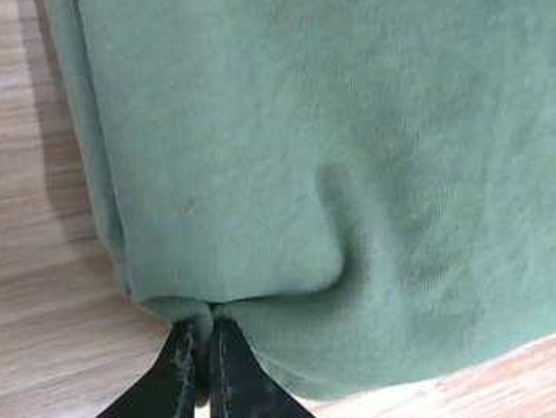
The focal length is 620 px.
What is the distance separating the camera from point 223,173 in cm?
13.9

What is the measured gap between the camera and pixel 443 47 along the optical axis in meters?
0.166

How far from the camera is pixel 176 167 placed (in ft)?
0.436

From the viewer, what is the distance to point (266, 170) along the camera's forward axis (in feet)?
0.478

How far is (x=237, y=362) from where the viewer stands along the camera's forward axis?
0.110 m

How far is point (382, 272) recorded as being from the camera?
170 mm

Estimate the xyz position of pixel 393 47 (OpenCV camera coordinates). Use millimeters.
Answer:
(28, -39, 157)

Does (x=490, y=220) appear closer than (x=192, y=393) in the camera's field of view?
No

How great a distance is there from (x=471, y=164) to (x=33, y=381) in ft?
0.429

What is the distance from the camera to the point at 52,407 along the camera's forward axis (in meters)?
0.133

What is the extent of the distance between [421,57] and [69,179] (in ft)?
0.308

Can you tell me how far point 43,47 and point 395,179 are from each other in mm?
95

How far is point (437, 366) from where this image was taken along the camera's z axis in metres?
0.191

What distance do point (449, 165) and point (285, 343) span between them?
0.068 metres

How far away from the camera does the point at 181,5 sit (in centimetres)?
12.6

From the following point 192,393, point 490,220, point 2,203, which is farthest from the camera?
point 490,220

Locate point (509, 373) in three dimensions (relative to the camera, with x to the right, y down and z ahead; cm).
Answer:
(8.3, 5.9, 22.5)

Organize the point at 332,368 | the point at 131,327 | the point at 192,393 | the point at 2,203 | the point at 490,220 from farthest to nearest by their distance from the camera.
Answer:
the point at 490,220, the point at 332,368, the point at 131,327, the point at 2,203, the point at 192,393

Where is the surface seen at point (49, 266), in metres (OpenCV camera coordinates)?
(-0.047, 0.012, 0.123)

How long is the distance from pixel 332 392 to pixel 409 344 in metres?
0.027

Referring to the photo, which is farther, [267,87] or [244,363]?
[267,87]

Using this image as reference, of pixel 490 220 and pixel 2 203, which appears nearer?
pixel 2 203

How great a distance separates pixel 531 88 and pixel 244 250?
0.333 ft
